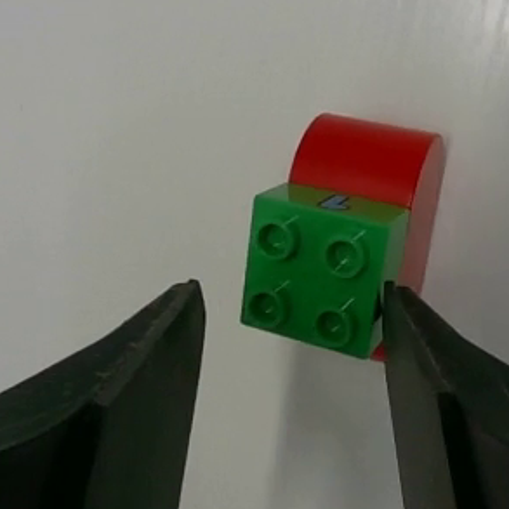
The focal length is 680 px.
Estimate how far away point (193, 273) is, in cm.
22.6
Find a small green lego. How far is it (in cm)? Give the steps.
Location: (323, 249)
Opposite edges: (301, 341), (336, 193)
Size in the image = sqrt((336 - 301)^2 + (341 - 193)^2) = 152 px
True size ≈ 3.5 cm
Distance = focal length * true size / size in the image = 680 * 3.5 / 152 = 15.7 cm
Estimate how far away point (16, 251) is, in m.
0.250
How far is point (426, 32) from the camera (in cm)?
18.6
